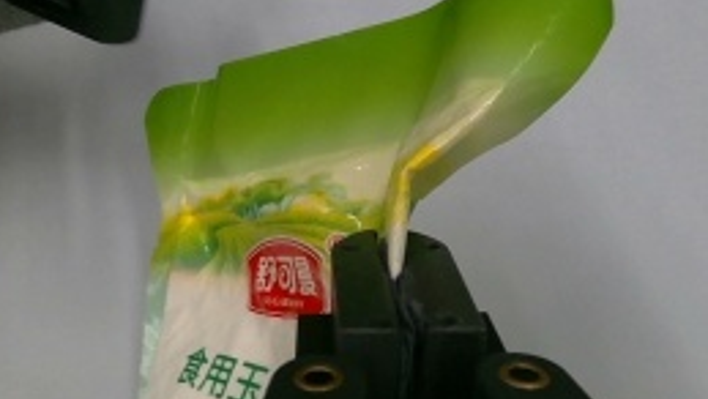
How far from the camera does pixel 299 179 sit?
14.8 centimetres

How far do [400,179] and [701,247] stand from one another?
7.41 inches

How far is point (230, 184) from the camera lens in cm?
16.6

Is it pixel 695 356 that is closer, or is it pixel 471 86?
pixel 471 86

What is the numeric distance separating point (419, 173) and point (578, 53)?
33 mm

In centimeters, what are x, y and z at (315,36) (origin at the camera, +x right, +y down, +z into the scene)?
(-2.0, -8.3, 30.9)

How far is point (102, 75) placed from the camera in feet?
1.00

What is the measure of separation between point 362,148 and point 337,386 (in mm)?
72

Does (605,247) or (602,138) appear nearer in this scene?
(605,247)

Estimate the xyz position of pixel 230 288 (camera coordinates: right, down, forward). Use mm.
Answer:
(-35, 25, 166)

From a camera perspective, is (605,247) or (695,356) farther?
(605,247)

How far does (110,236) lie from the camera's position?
0.26 meters

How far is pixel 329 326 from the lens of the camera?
9.0 cm

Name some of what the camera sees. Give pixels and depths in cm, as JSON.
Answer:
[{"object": "bag", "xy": [304, 184], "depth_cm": 14.6}]

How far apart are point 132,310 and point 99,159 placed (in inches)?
3.17

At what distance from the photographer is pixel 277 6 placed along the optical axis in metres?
0.32

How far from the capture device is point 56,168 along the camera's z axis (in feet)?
0.91

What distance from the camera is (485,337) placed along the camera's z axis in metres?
0.08
